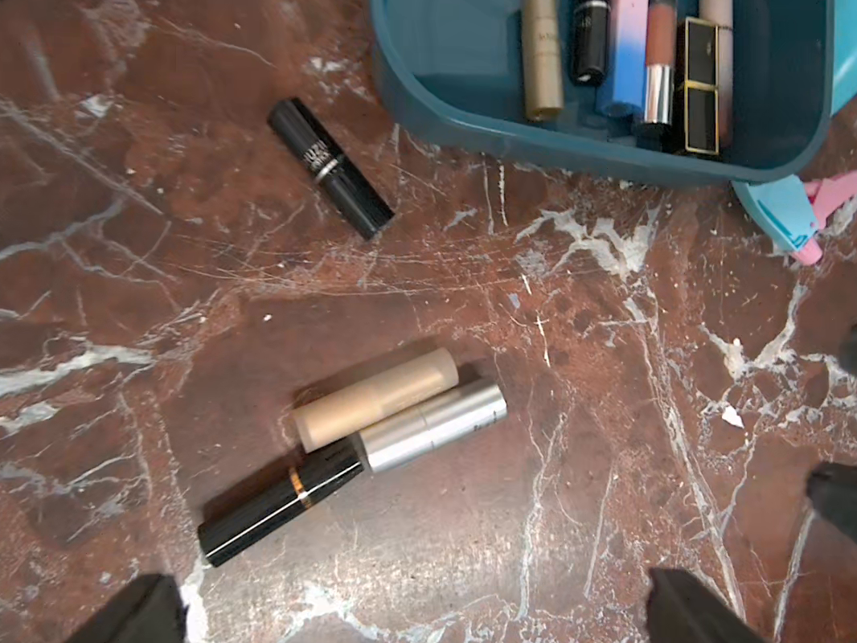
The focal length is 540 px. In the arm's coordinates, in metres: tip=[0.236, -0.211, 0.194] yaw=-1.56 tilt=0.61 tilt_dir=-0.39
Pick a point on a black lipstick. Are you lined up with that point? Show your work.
Black lipstick: at (293, 120)
Going straight down, the gripper lands at: (318, 440)
Error right in the picture ≈ -0.014 m
Error up in the picture ≈ 0.144 m
Picture right, in the arm's axes = (cos(yaw), sin(yaw)) = (cos(-1.56), sin(-1.56)) = (0.011, -1.000)
Picture up, in the arm's axes = (-sin(yaw), cos(yaw)) = (1.000, 0.011)
Move = error right * picture right + error up * picture up = -0.014 * (0.011, -1.000) + 0.144 * (1.000, 0.011) = (0.144, 0.016) m
Target = tip + move = (0.236, -0.211) + (0.144, 0.016) = (0.380, -0.195) m
Length of the move = sqrt(0.144^2 + 0.016^2) = 0.145 m
Lined up (within 0.02 m)? 0.145 >= 0.02, so no
